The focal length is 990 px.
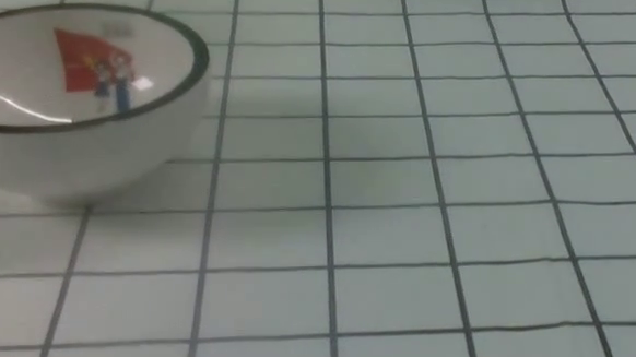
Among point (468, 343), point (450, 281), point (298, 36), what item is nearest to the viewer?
point (468, 343)

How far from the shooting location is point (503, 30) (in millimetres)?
581

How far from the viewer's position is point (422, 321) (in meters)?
0.360

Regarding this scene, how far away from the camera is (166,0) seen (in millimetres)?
617

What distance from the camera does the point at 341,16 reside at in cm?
59.6

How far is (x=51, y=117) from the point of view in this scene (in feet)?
1.519

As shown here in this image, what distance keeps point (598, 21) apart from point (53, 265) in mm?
358

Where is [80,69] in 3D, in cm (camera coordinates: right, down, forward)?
(-10.3, -4.7, 46.8)

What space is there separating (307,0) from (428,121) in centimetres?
16.1

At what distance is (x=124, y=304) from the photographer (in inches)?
14.70

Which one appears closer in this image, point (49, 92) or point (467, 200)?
point (467, 200)

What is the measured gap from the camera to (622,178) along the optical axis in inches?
17.44

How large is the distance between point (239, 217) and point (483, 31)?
23.0cm

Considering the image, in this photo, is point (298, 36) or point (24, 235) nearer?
point (24, 235)

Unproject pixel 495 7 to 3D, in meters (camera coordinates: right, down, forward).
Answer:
(0.108, -0.105, 0.610)

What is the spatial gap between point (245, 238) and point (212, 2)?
0.244 m

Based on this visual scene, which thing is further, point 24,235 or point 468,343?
point 24,235

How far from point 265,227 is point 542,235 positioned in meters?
0.115

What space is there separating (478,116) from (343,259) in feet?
0.451

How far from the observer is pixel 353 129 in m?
0.484

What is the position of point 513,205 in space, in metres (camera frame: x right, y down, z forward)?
(0.084, 0.011, 0.425)

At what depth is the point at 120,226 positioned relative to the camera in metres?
0.417

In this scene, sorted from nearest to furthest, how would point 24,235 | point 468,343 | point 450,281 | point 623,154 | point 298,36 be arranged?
point 468,343
point 450,281
point 24,235
point 623,154
point 298,36
